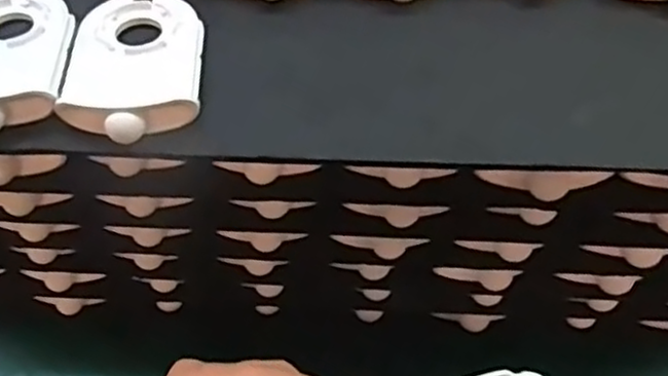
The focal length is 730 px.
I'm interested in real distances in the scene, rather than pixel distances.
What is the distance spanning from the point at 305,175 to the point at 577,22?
0.143m

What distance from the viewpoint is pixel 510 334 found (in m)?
0.431

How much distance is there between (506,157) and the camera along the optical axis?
31.5 cm

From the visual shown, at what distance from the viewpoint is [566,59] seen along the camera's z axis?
1.141 feet

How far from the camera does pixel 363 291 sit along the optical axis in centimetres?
41.0

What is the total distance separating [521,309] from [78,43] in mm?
277

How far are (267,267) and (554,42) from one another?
0.567 feet

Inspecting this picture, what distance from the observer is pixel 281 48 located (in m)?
0.334

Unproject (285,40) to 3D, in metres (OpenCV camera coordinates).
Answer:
(-0.024, -0.065, 0.338)

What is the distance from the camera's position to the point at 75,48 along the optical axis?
12.63 inches

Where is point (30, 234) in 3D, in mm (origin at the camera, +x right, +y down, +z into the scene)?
(-157, 24, 360)

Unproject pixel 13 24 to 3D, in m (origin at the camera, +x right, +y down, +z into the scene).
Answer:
(-0.151, -0.076, 0.337)

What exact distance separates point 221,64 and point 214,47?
0.038 feet

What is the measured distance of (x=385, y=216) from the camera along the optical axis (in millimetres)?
344

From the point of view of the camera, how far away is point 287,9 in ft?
1.154

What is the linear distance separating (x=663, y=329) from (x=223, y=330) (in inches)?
10.02

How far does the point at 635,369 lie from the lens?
1.428 ft

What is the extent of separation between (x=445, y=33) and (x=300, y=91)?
0.249ft
